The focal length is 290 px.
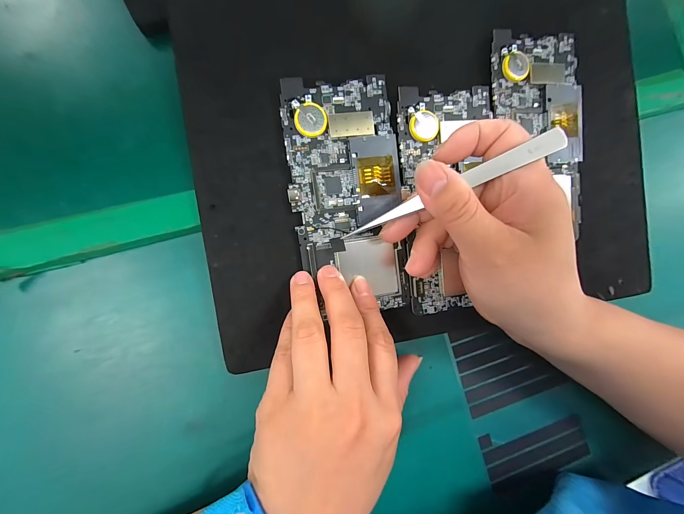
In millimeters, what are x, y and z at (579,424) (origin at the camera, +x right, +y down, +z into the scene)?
(198, 139, 242)

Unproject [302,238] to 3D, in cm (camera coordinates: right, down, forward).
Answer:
(-2.6, -1.2, 19.2)

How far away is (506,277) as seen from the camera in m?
0.142

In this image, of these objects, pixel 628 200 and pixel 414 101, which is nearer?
pixel 414 101

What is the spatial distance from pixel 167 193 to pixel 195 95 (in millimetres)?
65

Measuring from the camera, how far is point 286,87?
181 millimetres

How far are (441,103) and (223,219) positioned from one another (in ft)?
0.546

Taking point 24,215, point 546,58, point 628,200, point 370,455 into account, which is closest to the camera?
point 370,455

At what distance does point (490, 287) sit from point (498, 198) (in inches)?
1.87

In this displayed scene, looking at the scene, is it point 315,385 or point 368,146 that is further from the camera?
point 368,146

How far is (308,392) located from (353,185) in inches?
5.05

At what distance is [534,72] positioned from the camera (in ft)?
0.692

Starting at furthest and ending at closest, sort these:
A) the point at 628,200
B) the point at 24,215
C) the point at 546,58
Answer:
the point at 628,200, the point at 546,58, the point at 24,215

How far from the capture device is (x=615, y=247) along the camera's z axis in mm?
247

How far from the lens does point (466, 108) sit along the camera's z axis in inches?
8.06

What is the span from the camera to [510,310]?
0.151 meters

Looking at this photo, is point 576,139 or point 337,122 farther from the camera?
point 576,139

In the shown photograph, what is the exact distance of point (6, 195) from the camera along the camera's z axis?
172mm

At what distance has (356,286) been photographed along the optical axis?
0.638 feet

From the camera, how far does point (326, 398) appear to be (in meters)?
0.140

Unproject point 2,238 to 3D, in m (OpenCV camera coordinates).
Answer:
(-0.199, -0.011, 0.170)

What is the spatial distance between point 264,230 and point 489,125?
14.3 centimetres

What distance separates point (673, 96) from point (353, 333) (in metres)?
0.359
